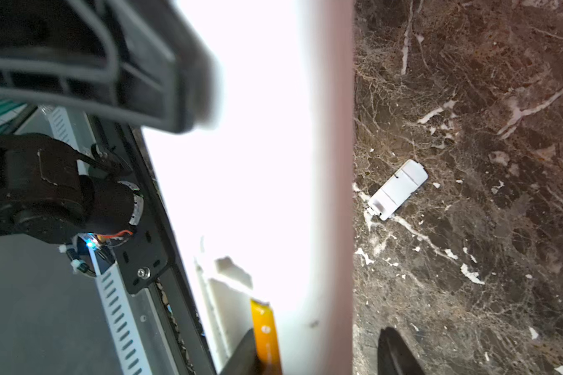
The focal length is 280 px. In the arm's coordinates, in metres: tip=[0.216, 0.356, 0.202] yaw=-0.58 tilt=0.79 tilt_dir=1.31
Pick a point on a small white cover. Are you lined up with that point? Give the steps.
Small white cover: pixel (399, 189)
Going straight down, the gripper lands at: (316, 344)
Offset right in the image ≈ 0.027 m
Offset up in the image ≈ 0.092 m
Image right, in the arm's axes = (cos(yaw), sin(yaw)) = (cos(-0.58), sin(-0.58)) = (0.836, -0.548)
Image up, in the arm's axes = (-sin(yaw), cos(yaw)) = (0.548, 0.836)
Move = offset right × image right + offset up × image up = 0.027 × (0.836, -0.548) + 0.092 × (0.548, 0.836) = (0.073, 0.062) m
Target = tip + move = (0.216, 0.356) + (0.073, 0.062) = (0.289, 0.418) m
Length of the move = √(0.073² + 0.062²) = 0.096 m
Lined up (within 0.02 m)? 0.096 ≥ 0.02, so no
